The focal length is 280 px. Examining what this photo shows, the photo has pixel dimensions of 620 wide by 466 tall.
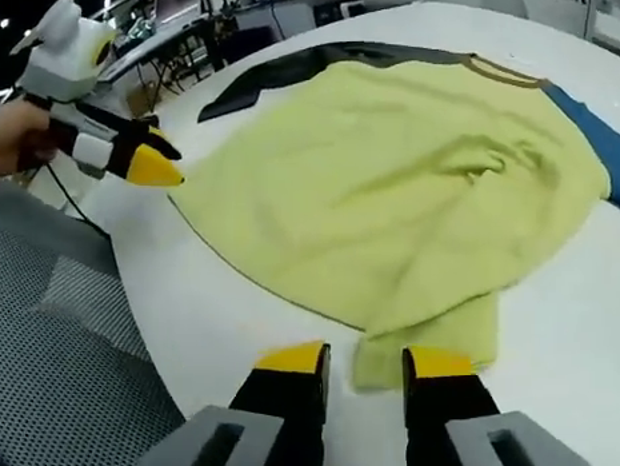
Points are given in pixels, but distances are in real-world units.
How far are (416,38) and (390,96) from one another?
0.282 meters

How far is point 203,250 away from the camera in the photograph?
7.68 inches

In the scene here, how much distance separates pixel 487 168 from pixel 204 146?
28.3 cm

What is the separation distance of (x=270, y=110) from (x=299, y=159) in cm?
12.1

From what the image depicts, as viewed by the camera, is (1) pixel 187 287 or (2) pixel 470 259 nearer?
(2) pixel 470 259

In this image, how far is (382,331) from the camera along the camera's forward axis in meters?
0.123

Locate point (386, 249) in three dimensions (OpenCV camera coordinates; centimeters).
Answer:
(4.3, 0.9, 15.6)

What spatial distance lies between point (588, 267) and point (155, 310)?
0.287m

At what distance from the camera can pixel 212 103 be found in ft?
1.203

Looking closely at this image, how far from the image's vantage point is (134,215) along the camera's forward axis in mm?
250

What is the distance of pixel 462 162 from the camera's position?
180 millimetres

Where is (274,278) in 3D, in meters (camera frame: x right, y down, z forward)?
(-0.021, 0.027, 0.164)

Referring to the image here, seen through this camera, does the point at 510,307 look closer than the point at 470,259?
Yes

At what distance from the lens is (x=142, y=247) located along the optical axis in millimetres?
216

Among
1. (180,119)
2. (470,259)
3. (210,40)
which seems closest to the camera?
(470,259)

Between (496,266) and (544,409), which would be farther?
(496,266)

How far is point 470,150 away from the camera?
0.609 feet

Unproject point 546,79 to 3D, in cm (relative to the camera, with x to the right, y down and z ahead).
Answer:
(31.0, -21.0, 23.7)

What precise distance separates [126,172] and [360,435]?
23.0 cm

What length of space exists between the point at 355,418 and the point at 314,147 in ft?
0.660

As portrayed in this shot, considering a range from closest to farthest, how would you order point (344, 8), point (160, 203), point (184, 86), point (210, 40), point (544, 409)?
point (544, 409), point (160, 203), point (210, 40), point (344, 8), point (184, 86)

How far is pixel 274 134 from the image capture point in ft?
0.865

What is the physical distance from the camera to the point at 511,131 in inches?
7.46
